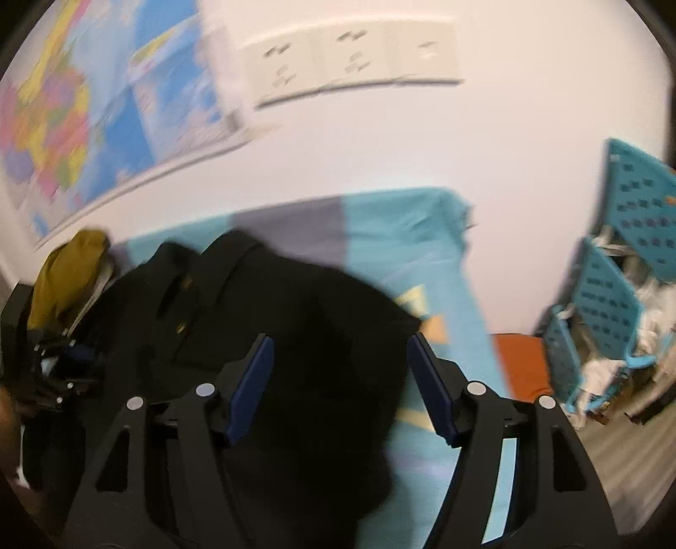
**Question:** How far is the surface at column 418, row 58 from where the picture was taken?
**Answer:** Roughly 228 millimetres.

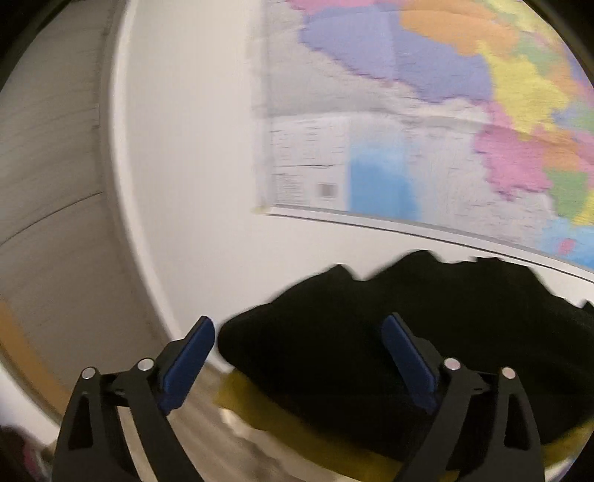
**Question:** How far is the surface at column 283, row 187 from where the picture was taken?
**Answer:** Roughly 382 millimetres.

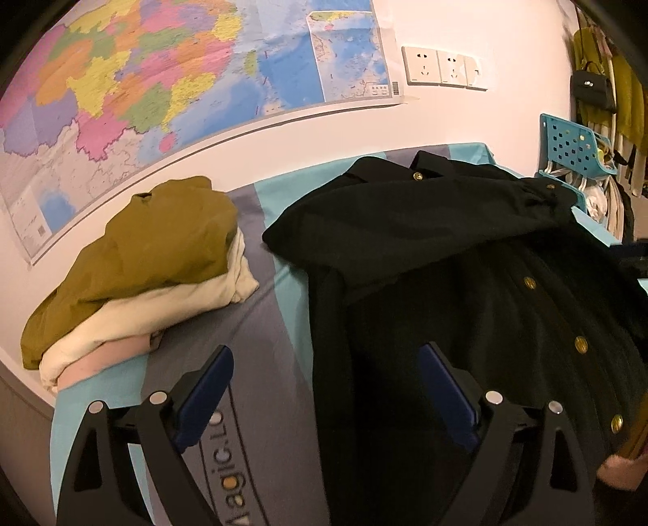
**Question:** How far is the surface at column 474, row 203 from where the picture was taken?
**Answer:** Roughly 237 millimetres.

